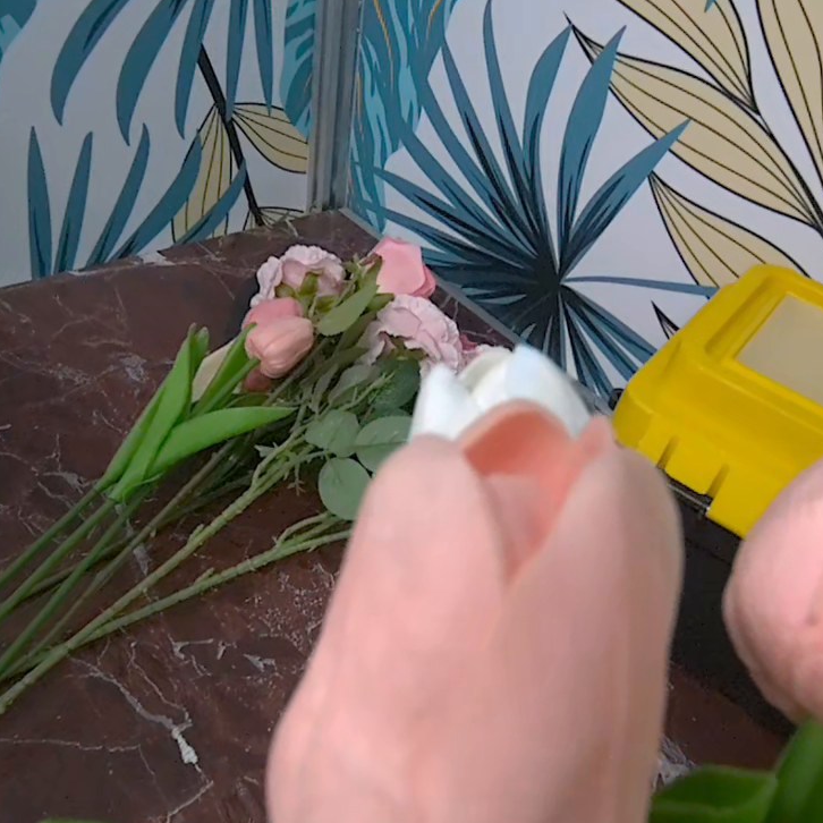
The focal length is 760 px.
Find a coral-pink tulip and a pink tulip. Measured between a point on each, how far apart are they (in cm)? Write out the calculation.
Coral-pink tulip: at (281, 339), depth ≈ 48.4 cm
Pink tulip: at (463, 751), depth ≈ 6.0 cm
Offset across the image ≈ 13.8 cm
Depth offset = 48.4 - 6.0 = 42.4 cm
Total distance = √(offset across the image² + depth offset²) = √(13.8² + 42.4²) = 44.6 cm
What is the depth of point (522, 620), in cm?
6.0
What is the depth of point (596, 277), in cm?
64.7
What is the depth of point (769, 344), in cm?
39.6
